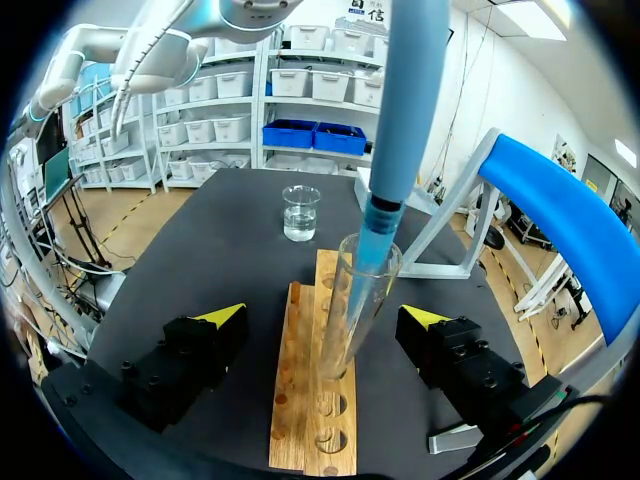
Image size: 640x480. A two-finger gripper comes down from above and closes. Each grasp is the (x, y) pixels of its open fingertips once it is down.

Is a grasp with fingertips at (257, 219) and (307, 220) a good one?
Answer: No

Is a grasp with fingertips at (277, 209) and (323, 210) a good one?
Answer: Yes

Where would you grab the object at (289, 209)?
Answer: [[276, 208], [324, 211]]

